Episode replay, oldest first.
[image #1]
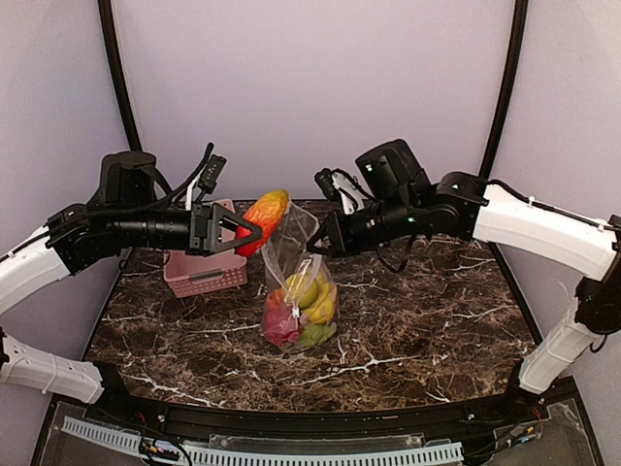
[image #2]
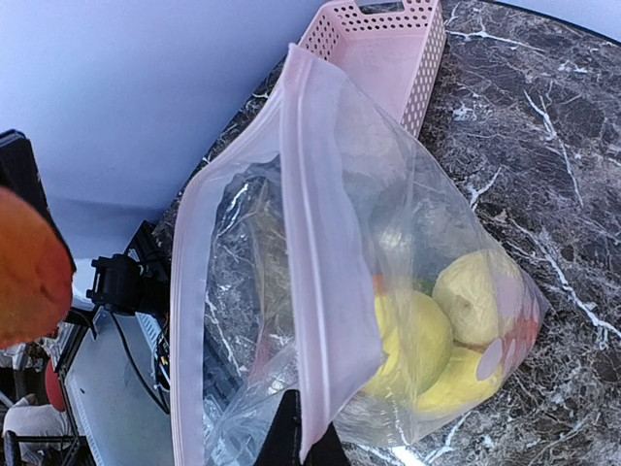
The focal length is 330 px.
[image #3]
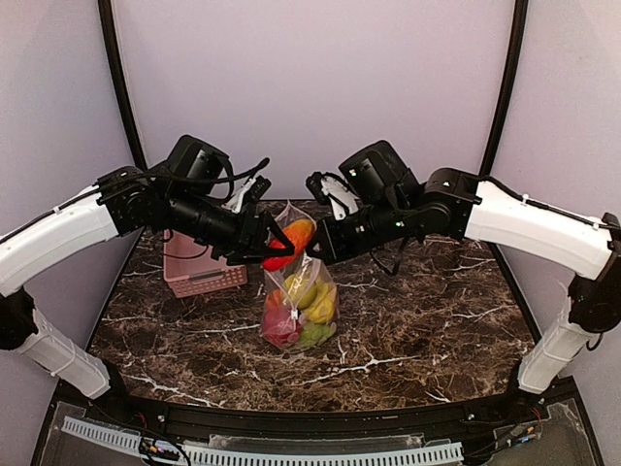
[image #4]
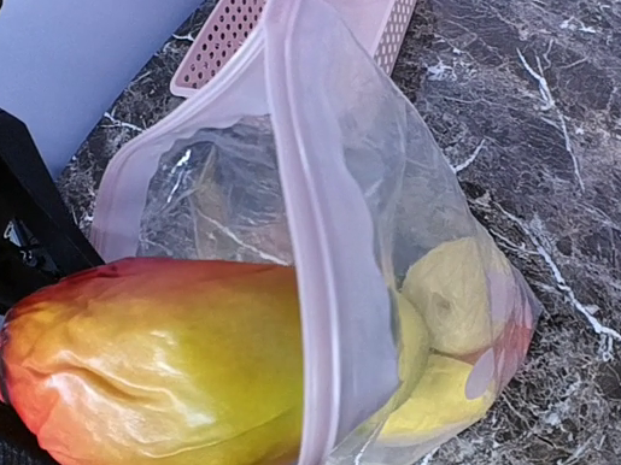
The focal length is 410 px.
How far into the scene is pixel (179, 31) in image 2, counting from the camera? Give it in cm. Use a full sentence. By my estimate, pixel (179, 31) in image 2 is 50.0 centimeters from the camera.
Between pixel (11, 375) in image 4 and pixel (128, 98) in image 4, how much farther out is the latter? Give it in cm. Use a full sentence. Subtracting the depth of pixel (11, 375) in image 4 from that of pixel (128, 98) in image 4 gives 48.8 centimeters.
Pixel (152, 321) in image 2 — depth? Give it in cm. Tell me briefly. The depth of pixel (152, 321) in image 2 is 55.1 centimeters.
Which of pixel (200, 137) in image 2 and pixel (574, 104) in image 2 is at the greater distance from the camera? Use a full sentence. Looking at pixel (200, 137) in image 2 and pixel (574, 104) in image 2, the one further back is pixel (200, 137) in image 2.
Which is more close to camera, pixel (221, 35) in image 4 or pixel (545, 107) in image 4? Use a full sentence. Of pixel (221, 35) in image 4 and pixel (545, 107) in image 4, nearest the camera position is pixel (545, 107) in image 4.
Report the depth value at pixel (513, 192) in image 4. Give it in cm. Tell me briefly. The depth at pixel (513, 192) in image 4 is 34.2 centimeters.
